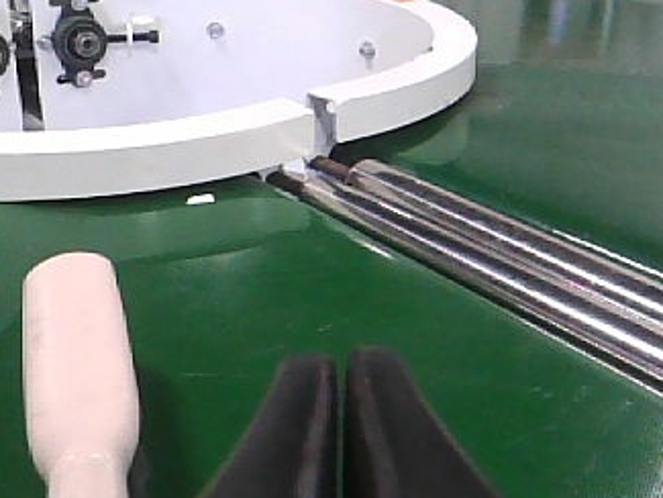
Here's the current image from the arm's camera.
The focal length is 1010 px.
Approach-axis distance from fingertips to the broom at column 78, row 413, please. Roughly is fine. 178 mm
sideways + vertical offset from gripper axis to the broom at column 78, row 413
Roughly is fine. left: 82 mm, down: 121 mm
